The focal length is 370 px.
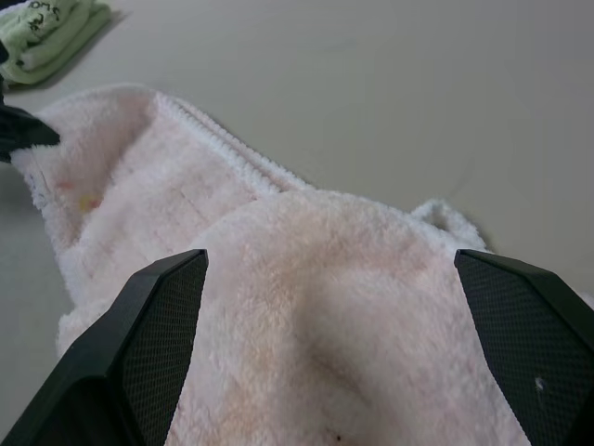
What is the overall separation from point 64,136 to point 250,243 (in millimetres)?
175

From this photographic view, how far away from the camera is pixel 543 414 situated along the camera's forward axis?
0.222ft

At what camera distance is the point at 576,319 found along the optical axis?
0.206ft

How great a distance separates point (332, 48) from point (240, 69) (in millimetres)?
69

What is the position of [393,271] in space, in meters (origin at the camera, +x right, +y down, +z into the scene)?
(0.034, 0.017, 0.123)

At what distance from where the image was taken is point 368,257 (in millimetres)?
127

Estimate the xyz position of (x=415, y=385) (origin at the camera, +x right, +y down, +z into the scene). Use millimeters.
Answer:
(35, 46, 102)

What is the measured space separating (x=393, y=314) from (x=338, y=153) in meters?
0.10

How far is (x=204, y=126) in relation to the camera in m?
0.23

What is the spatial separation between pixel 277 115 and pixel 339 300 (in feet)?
0.45

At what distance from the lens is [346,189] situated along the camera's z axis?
0.550ft

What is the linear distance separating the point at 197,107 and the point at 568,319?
0.24 metres

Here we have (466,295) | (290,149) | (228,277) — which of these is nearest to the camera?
(466,295)

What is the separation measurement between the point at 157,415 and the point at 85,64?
406 millimetres

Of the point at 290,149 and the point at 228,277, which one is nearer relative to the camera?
the point at 228,277

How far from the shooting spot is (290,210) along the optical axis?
142 millimetres

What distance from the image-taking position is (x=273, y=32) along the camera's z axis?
0.951 feet

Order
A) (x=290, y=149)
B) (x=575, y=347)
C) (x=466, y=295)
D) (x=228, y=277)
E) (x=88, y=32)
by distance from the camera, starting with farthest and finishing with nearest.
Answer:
1. (x=88, y=32)
2. (x=290, y=149)
3. (x=228, y=277)
4. (x=466, y=295)
5. (x=575, y=347)

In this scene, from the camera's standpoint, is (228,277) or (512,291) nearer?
(512,291)

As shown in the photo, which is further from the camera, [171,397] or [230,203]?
[230,203]

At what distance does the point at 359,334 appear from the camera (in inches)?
4.43

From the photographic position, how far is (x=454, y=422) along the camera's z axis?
95mm

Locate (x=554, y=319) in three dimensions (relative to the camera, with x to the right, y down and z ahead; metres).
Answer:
(0.047, 0.017, 0.064)
